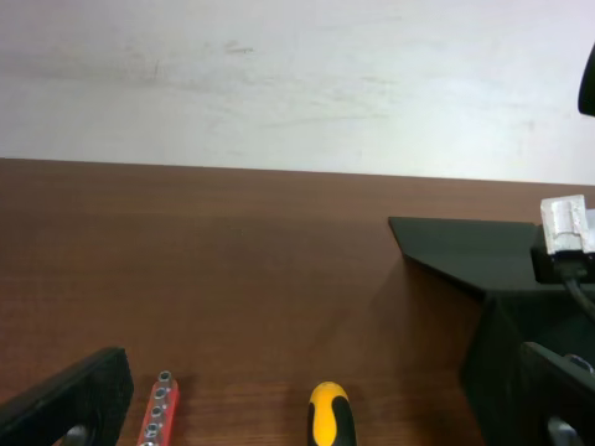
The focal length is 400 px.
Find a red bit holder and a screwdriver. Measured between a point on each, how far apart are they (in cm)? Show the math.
Red bit holder: at (164, 400), depth ≈ 25.4 cm
Screwdriver: at (331, 423), depth ≈ 23.5 cm
Offset in the image plane ≈ 10.6 cm
Depth offset = 25.4 - 23.5 = 1.9 cm
Straight-line distance = √(offset in the image plane² + depth offset²) = √(10.6² + 1.9²) = 10.8 cm
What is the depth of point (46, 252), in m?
0.397
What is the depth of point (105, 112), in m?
0.558
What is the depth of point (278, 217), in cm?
50.2
